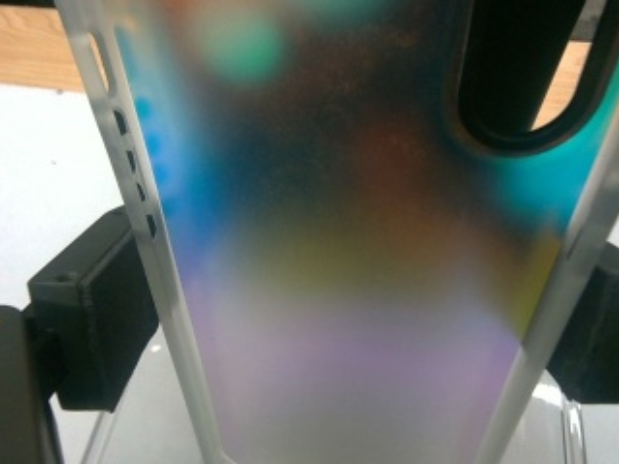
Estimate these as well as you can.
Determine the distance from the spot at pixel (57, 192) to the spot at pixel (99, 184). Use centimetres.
~2.3cm
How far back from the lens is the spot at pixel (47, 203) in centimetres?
~21.0cm
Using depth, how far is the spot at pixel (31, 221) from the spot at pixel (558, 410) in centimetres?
~24.2cm
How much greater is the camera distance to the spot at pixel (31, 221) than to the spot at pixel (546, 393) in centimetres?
~5.9cm
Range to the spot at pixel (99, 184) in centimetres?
~21.3cm
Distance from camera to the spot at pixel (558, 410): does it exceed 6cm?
Yep
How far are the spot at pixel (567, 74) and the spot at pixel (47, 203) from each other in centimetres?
~30.2cm
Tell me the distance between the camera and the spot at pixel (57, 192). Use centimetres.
~21.3cm
